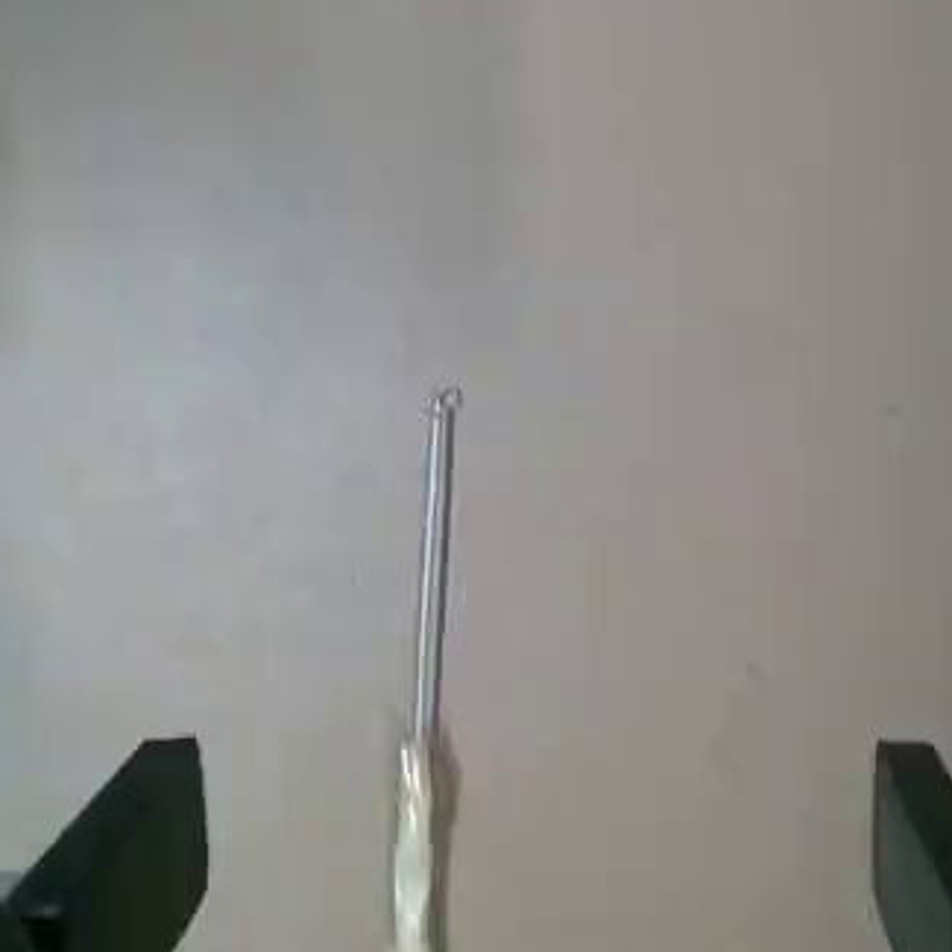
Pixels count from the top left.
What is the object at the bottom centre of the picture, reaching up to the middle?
A thin metal rod with a pale, clear-looking handle, possibly a screwdriver
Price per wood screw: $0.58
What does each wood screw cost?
Each wood screw costs $0.58.
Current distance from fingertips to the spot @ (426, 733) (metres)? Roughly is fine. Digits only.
0.19
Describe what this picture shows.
A slim tool with a silver shaft and a pale handle lies on a plain greyish surface, with a dark gripper finger at each lower corner.
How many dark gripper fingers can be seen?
Two
